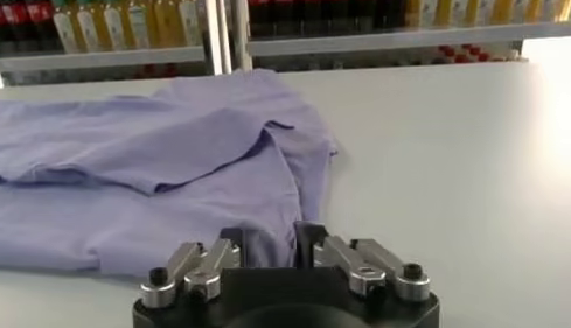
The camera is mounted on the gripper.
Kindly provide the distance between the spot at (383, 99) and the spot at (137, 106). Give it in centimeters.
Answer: 28.4 centimeters
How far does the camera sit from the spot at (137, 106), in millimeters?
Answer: 442 millimeters
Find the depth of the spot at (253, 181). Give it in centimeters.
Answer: 30.4 centimeters
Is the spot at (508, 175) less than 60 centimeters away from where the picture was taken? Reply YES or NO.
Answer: YES
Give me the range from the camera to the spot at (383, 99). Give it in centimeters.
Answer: 44.2 centimeters
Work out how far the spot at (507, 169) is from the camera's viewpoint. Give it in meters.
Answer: 0.309 meters
